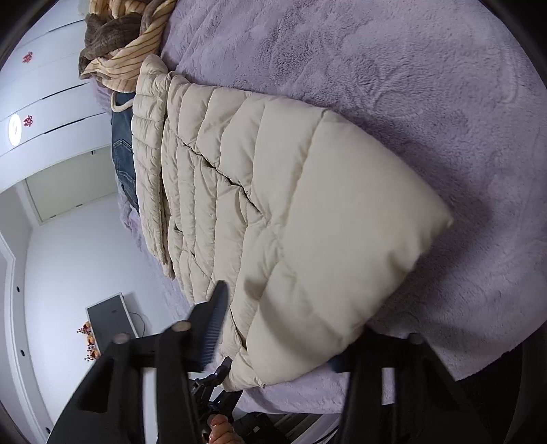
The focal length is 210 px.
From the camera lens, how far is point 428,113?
54 mm

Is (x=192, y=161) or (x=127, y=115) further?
(x=127, y=115)

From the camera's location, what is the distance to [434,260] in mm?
70

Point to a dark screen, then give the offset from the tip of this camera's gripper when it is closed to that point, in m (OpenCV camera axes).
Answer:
(109, 317), offset (-1.365, 0.694, 1.184)

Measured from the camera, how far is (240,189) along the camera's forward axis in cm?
12.7

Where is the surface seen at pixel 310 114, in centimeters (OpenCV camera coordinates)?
(1.6, -4.4, 6.9)

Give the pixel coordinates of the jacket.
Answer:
(307, 212)

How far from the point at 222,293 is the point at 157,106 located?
0.812 ft

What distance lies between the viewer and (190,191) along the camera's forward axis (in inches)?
7.52

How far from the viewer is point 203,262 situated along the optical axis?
0.226 metres

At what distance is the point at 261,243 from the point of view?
118 millimetres

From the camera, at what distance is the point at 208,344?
74 millimetres

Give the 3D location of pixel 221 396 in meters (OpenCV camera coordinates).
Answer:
(-0.073, 0.255, 0.247)

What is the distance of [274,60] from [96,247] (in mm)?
2539

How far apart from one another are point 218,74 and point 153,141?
14.1cm

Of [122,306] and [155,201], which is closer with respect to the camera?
[155,201]

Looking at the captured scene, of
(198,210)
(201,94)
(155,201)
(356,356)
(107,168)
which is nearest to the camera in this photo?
(356,356)

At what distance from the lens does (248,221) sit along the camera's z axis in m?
0.127
